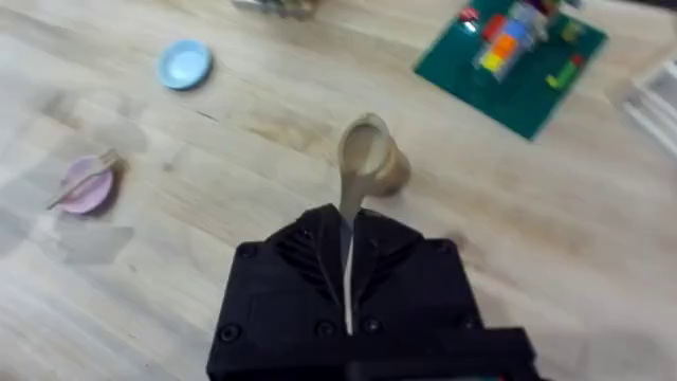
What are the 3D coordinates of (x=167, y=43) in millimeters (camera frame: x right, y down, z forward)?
(-257, -207, 567)

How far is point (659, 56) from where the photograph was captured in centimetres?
43.0

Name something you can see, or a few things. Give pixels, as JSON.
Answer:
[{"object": "spoon", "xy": [360, 153]}, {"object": "tan container", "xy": [390, 168]}]

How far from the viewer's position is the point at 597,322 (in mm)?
363

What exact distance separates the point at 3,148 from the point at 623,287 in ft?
2.622

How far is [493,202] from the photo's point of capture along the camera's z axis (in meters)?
0.414

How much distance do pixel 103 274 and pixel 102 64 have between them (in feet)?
1.042

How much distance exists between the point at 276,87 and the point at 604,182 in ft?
1.296

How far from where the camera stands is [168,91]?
540 millimetres

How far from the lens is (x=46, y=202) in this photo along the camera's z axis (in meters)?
0.519

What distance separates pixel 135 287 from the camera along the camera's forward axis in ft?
1.503

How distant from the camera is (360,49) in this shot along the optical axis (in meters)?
0.503

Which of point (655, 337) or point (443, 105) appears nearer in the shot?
point (655, 337)

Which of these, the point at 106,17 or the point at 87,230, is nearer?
the point at 87,230

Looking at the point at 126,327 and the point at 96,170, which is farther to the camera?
the point at 96,170

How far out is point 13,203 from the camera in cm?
52.8

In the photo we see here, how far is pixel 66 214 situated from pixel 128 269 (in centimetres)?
12.9

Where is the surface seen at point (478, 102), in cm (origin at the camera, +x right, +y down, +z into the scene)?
(15.7, -9.6, 45.0)
